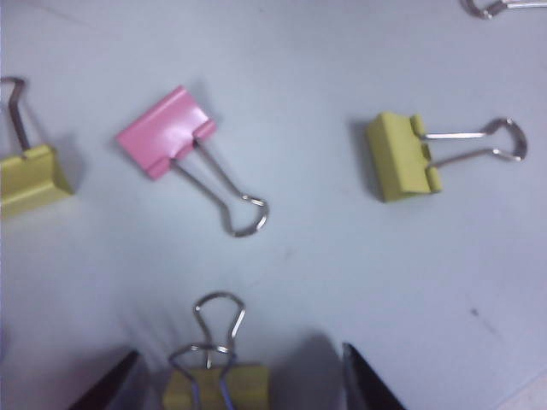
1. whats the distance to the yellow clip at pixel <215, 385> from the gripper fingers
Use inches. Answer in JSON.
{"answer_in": 0.4}
